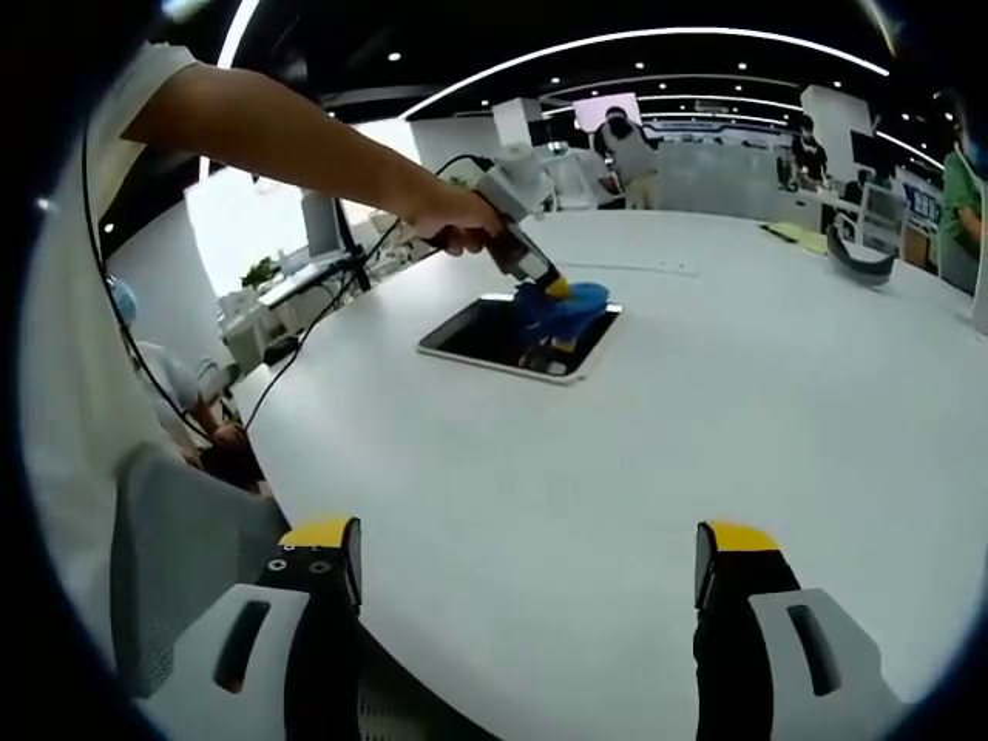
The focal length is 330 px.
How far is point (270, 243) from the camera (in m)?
3.15
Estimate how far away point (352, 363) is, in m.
0.45
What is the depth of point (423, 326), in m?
0.49
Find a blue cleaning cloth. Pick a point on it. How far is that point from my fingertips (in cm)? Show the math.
Where the fingertips would meet: pixel (538, 510), depth: about 12.8 cm
Blue cleaning cloth: pixel (547, 317), depth: about 37.4 cm
Forward = object depth - fingertip depth = 37.4 - 12.8 = 24.6 cm
Right of the fingertips: about 3.0 cm
Down from the fingertips: about -12.6 cm
Straight-line distance = sqrt(forward^2 + right^2 + down^2) = sqrt(24.6^2 + 3.0^2 + (-12.6)^2) = 27.8 cm
